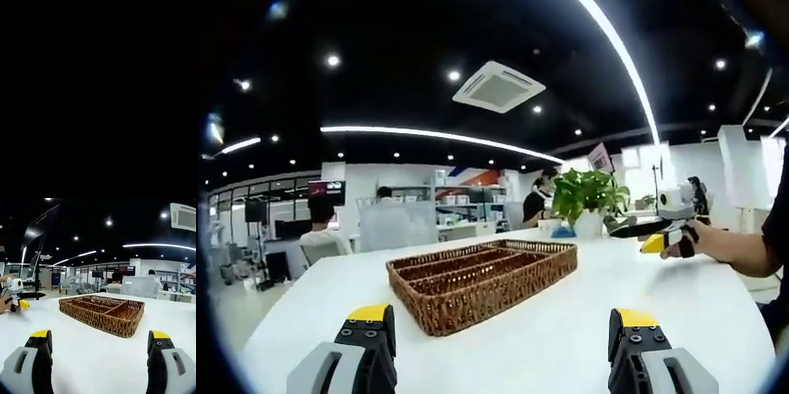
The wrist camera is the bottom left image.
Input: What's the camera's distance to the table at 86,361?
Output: 12.7 cm
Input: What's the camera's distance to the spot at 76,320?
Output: 30.5 cm
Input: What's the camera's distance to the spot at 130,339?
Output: 19.8 cm
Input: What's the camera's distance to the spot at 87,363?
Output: 12.2 cm
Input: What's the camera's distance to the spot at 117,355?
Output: 14.6 cm
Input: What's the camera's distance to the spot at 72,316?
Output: 32.2 cm
